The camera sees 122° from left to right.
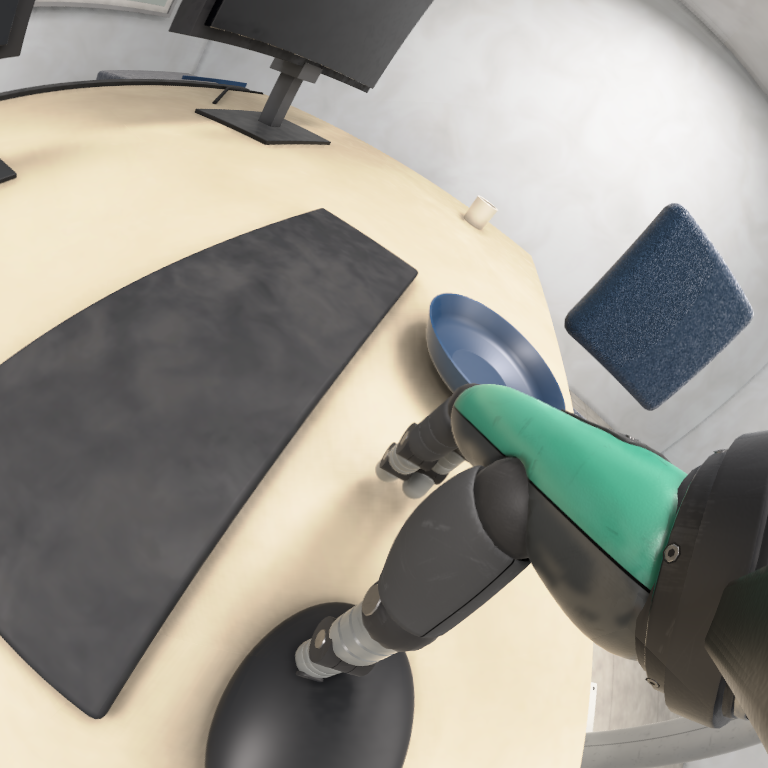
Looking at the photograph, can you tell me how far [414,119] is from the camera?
6.331 feet

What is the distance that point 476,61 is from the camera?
1.579 meters

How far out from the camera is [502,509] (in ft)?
0.280

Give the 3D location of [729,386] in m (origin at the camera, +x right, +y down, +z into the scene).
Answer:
(3.049, 0.022, 2.141)

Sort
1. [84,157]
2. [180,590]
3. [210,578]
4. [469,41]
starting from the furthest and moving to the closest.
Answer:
1. [469,41]
2. [84,157]
3. [210,578]
4. [180,590]

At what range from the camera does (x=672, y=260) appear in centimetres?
69.4

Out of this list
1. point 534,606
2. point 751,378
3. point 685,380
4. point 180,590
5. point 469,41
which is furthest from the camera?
point 751,378

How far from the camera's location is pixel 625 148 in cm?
159.7

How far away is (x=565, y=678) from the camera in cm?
21.7

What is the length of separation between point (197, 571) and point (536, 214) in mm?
2533

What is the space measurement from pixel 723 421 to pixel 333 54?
372.5 centimetres

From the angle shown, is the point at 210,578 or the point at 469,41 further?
the point at 469,41

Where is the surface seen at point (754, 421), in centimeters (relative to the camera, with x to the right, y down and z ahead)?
(309.6, 31.3, 185.5)

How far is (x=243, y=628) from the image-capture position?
0.155 meters

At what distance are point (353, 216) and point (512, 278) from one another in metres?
0.507

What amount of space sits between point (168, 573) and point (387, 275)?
0.420m

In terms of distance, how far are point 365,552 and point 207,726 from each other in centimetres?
15.4

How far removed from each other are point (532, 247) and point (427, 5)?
174.6 centimetres

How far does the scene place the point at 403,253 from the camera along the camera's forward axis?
23.64 inches

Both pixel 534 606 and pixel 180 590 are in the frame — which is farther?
pixel 534 606

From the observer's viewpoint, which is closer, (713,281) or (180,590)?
(180,590)

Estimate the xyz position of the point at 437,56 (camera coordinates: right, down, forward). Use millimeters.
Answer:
(344, -2104, 1621)

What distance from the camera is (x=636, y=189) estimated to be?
5.647ft
